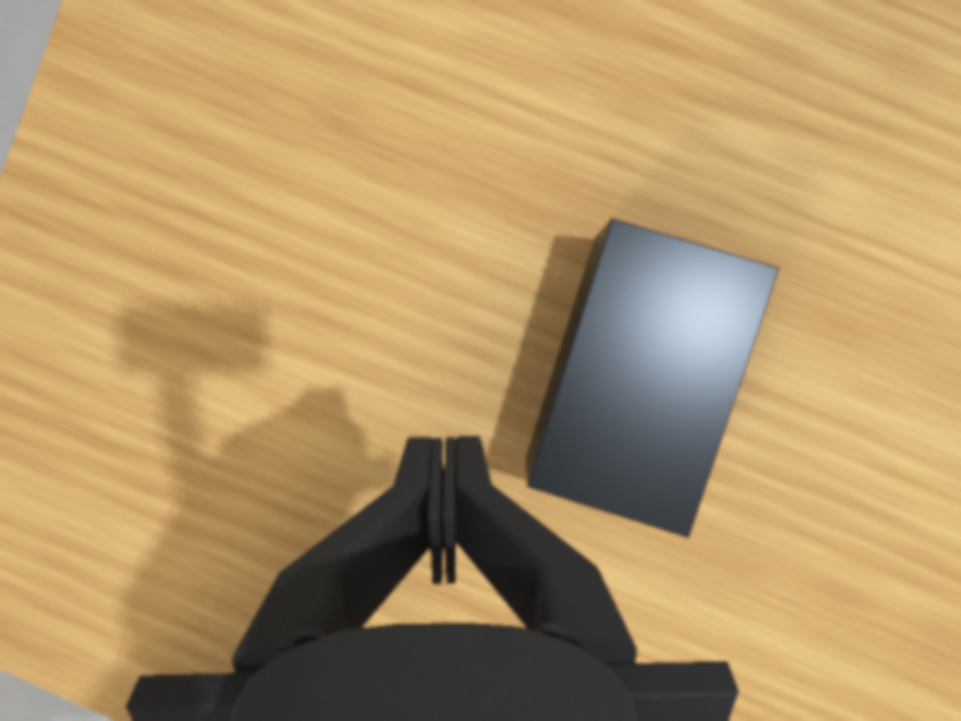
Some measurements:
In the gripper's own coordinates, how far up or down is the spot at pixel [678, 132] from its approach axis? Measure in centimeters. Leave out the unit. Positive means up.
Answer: 2.4
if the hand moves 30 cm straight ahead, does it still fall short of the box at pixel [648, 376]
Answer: No.
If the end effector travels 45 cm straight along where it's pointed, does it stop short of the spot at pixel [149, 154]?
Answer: No.
